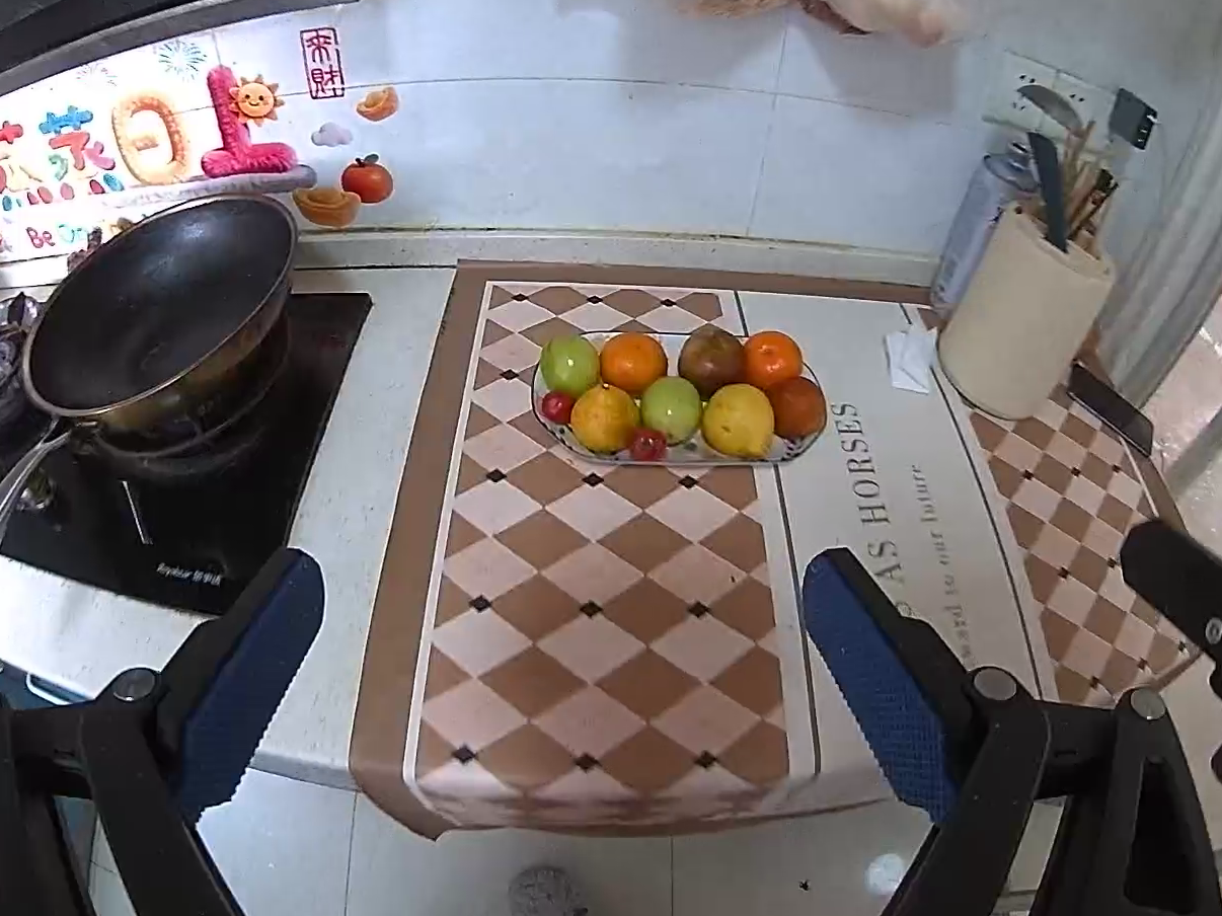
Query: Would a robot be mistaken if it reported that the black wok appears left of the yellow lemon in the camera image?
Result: No
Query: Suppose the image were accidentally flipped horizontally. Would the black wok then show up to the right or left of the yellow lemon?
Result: Right
